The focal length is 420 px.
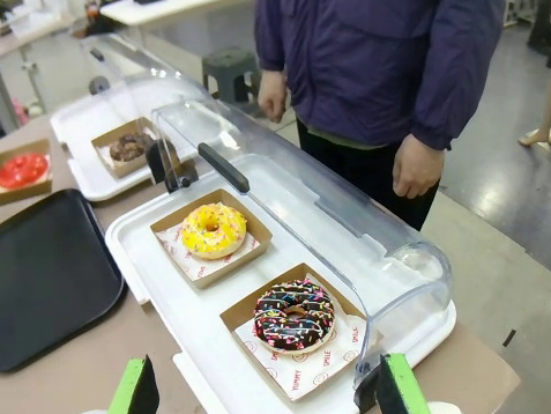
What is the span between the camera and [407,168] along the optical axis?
0.616 metres

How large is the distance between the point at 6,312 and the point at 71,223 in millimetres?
200

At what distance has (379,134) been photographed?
27.80 inches

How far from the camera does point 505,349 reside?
1.209 meters

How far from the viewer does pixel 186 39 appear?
387.8 centimetres

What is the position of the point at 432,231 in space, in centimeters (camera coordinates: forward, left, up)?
(165.4, -65.2, -9.9)

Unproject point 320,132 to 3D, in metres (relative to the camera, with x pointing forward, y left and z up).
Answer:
(0.792, -0.085, 0.143)

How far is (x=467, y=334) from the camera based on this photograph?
45.6cm

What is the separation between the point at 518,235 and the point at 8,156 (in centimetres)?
181.9

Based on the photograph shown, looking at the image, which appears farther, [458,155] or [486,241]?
[458,155]

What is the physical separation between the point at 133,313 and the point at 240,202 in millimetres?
224

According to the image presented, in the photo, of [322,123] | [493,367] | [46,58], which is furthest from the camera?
[46,58]

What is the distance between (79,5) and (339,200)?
14.821ft

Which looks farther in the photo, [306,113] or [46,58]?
[46,58]

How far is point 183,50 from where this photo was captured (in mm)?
3847

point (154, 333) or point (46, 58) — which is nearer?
point (154, 333)

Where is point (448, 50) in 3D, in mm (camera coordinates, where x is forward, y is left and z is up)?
(510, -232, 216)

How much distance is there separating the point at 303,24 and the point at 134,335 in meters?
0.549

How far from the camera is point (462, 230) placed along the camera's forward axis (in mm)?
1642

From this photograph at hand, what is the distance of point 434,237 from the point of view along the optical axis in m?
1.630

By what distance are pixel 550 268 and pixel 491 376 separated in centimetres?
135.8

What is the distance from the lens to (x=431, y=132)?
1.862ft

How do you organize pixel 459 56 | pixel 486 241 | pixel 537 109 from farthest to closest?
pixel 537 109 → pixel 486 241 → pixel 459 56
